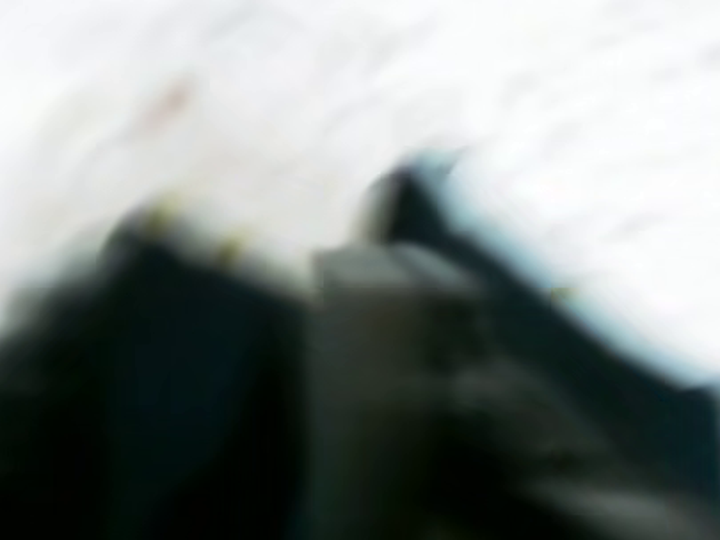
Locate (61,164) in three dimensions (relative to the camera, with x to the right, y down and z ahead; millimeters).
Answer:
(-69, -24, 218)

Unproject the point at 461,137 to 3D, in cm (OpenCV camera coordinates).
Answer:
(2.8, -3.8, 29.8)

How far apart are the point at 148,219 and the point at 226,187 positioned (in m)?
0.024

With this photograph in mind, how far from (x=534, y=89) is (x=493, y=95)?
0.061ft

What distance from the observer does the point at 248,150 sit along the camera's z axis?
0.821 ft

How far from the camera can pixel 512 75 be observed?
0.314 metres

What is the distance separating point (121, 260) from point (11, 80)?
47 millimetres

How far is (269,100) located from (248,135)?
12 mm

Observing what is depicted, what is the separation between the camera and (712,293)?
0.372 metres

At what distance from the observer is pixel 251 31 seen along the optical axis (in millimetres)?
254

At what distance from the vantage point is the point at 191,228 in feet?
0.779

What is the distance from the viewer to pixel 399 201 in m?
0.281

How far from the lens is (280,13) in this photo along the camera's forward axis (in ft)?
0.855

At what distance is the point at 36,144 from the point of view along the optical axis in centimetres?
21.5

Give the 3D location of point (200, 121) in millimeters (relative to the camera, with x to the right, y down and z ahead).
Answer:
(-41, -37, 242)

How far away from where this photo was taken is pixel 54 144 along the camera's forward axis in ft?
0.714

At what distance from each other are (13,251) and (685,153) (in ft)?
0.825
